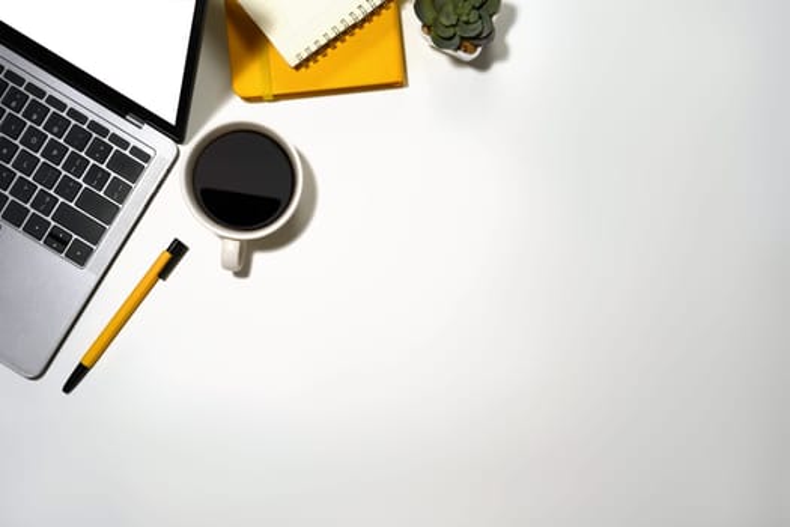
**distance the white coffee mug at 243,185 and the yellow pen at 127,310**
0.136 meters

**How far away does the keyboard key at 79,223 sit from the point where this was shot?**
0.935 meters

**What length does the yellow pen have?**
0.147 meters

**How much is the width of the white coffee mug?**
0.089 meters

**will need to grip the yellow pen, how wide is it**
0.011 meters

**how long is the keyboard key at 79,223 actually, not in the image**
0.040 meters

